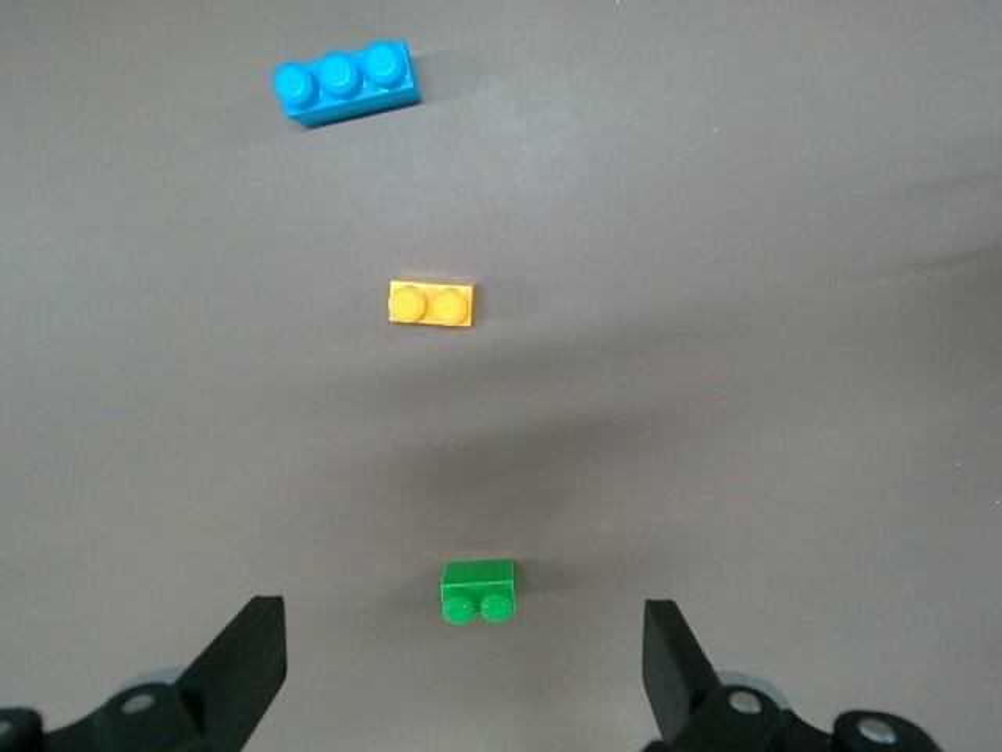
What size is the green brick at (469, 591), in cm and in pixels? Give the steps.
True size ≈ 6.4 cm
Endpoints: (440, 593), (515, 590)
Apparent size = √((515 - 440)² + (593 - 590)²) = 75 px
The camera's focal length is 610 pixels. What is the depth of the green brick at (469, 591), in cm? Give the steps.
Distance from the camera = focal length × true size / apparent size = 610 × 6.4 / 75 = 52.1 cm
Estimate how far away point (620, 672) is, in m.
0.58
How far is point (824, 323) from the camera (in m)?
0.50
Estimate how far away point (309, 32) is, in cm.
44.7
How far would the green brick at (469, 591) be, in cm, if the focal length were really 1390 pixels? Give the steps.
Distance from the camera = focal length × true size / apparent size = 1390 × 6.4 / 75 = 118.6 cm
